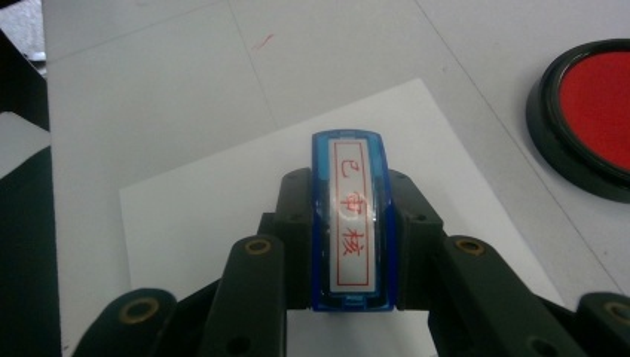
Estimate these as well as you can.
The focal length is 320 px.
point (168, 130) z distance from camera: 0.155 m
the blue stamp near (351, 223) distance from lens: 0.074 m
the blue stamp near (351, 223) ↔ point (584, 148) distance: 0.104 m
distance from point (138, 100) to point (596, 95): 0.204 m
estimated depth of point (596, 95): 0.127 m
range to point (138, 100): 0.163 m
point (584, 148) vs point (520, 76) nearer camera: point (584, 148)
